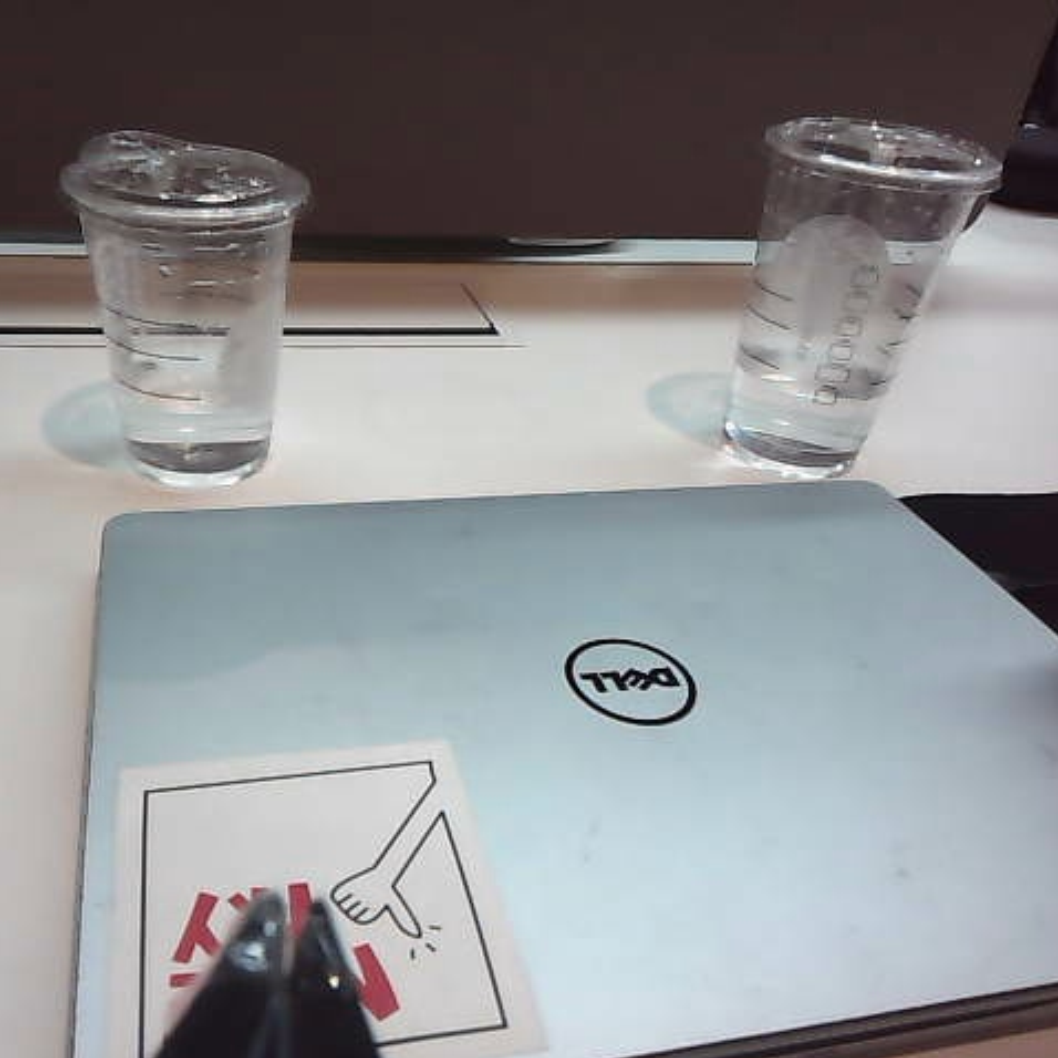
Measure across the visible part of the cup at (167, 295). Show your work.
Real size ≈ 13.5 cm
Endpoints: (141, 469), (191, 144)
Apparent size = √((191 - 141)² + (469 - 144)²) = 329 px
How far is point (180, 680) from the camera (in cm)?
30.1
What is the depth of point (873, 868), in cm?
25.9
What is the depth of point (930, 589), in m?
0.37
